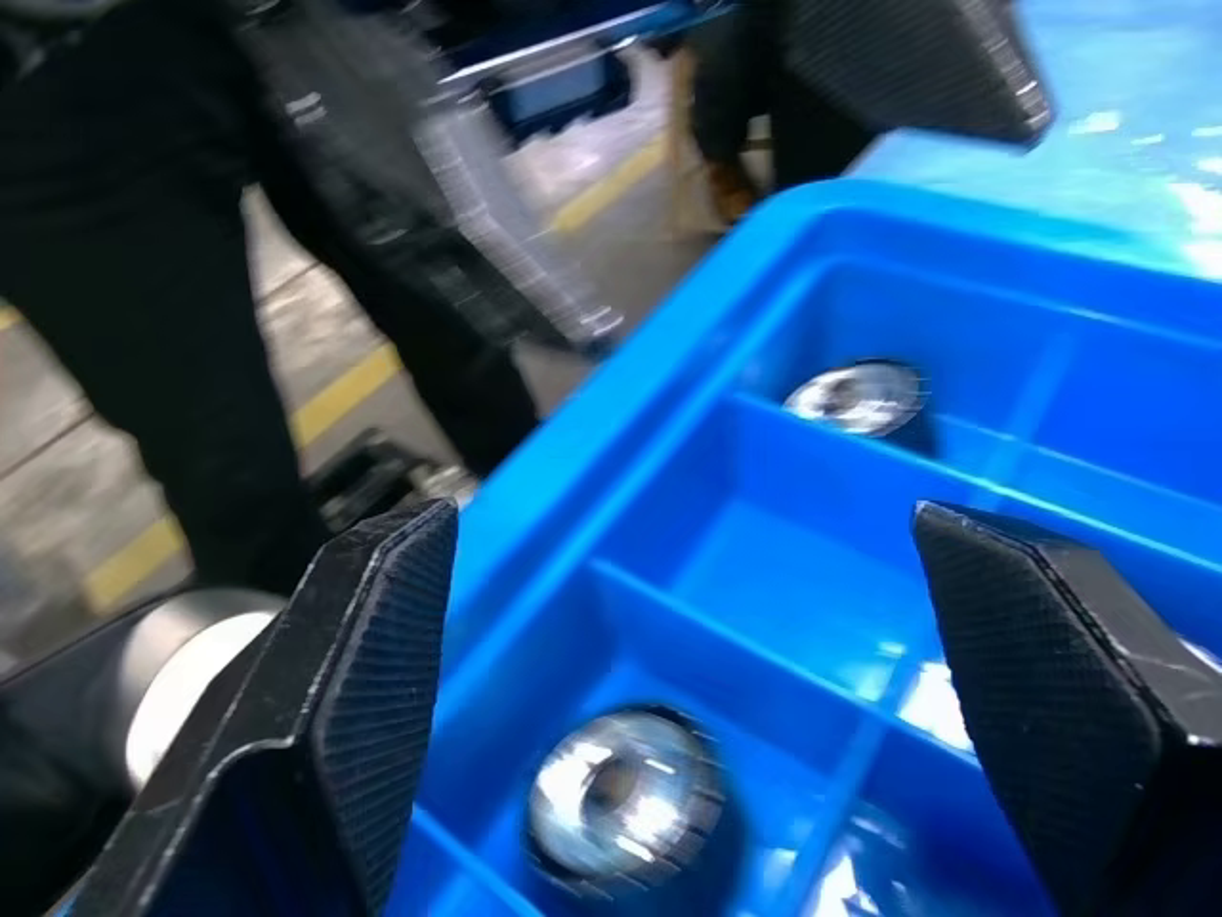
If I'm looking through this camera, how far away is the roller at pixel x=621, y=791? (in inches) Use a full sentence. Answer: In this image, the depth of the roller at pixel x=621, y=791 is roughly 5.0 in.
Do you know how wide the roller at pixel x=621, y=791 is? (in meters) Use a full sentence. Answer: A grasp on the roller at pixel x=621, y=791 requires a jaw opening of about 0.033 m.
